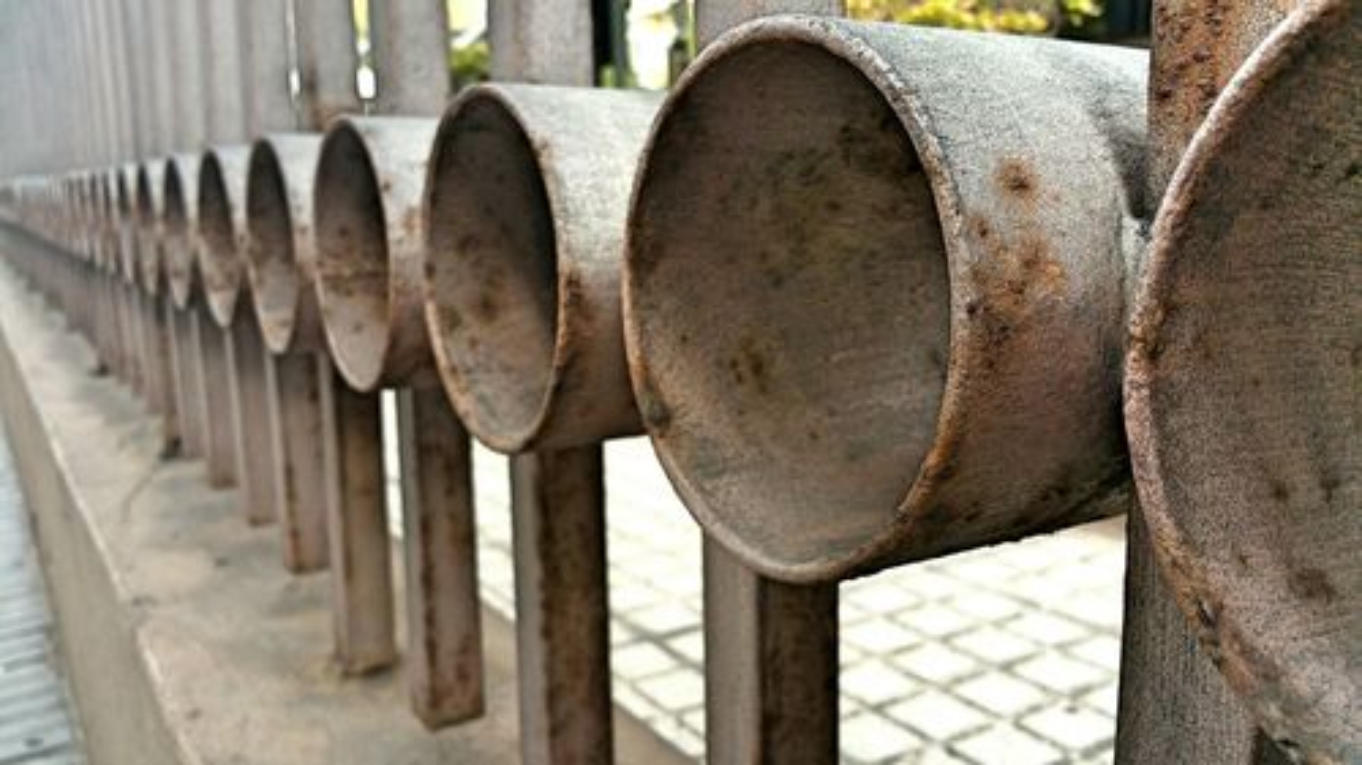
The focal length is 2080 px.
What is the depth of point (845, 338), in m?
1.019
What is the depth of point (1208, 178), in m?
0.831
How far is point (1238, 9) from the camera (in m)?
0.874
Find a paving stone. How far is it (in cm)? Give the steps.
Pixel: (938, 717)
Edge pixels: (886, 711), (987, 722)
Span in the image = √((987 - 886)² + (722 - 711)²) = 102 px
Real span ≈ 10.0 cm
Distance = focal length · real span / span in the image = 2080 · 10.0 / 102 = 203.9 cm
